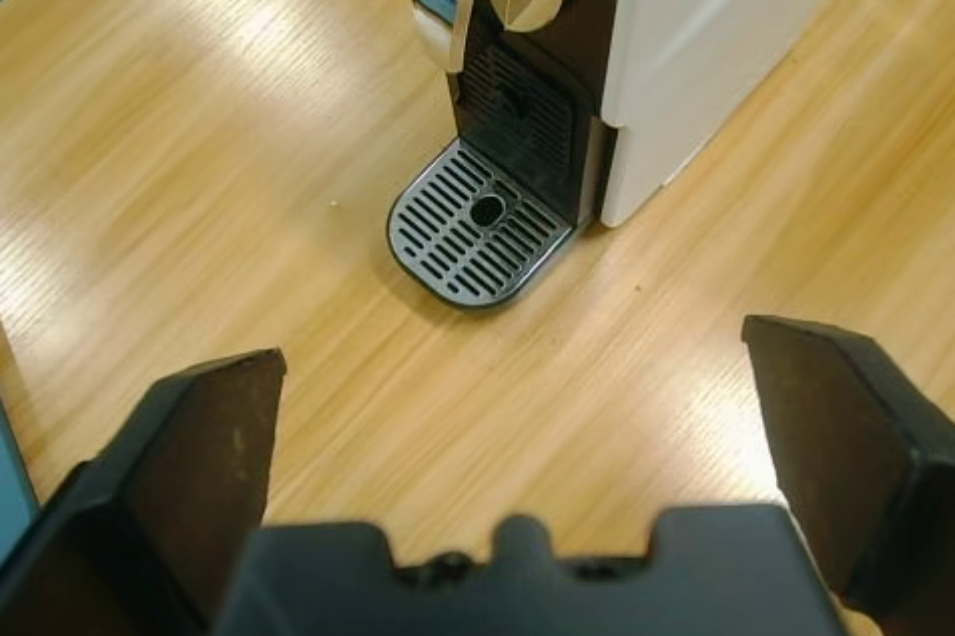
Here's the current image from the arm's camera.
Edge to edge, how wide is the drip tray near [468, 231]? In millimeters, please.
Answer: About 83 mm
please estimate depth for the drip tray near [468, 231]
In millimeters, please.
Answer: About 313 mm
